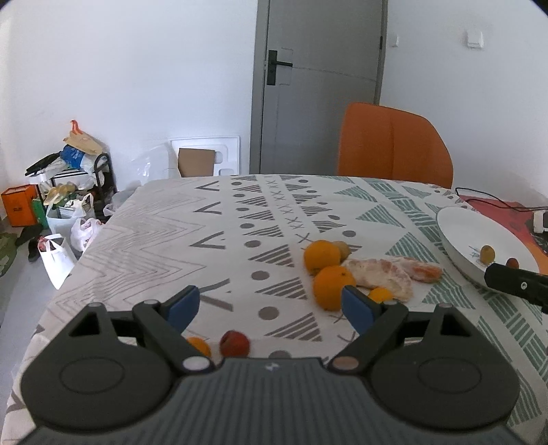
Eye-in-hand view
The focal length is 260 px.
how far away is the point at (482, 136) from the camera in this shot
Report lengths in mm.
about 759mm
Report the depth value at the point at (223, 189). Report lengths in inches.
about 17.0in
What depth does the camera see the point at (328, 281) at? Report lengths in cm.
about 21.9cm
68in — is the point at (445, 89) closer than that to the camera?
yep
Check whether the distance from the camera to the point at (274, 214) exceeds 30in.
nope
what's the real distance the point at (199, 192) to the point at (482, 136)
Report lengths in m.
about 1.130m
